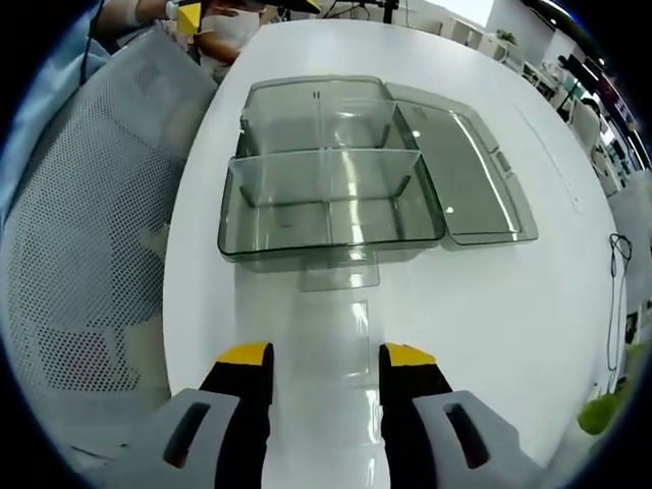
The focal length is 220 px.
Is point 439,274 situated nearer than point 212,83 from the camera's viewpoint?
Yes

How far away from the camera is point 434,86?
0.735 ft

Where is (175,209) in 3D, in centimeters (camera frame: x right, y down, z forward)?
(-13.4, -3.6, 15.5)

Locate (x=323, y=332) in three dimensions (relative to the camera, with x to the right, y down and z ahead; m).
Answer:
(-0.002, 0.051, 0.127)

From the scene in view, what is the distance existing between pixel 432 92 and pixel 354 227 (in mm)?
253

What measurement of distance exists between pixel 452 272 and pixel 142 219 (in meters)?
0.291

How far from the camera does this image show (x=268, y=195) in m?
0.140

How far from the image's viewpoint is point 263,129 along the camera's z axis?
142 mm

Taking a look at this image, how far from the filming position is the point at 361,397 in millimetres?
113

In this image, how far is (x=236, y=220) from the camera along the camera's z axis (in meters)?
0.117

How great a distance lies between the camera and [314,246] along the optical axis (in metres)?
0.095

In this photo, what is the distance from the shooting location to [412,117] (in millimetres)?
151

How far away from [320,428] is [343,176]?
6.47 inches

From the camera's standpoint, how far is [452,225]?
4.64 inches

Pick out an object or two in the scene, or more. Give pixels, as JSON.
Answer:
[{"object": "small clear divider", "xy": [341, 277]}]

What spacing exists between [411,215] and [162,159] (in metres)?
0.268

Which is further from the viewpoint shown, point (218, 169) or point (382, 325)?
point (218, 169)

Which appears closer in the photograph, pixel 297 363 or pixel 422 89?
pixel 297 363
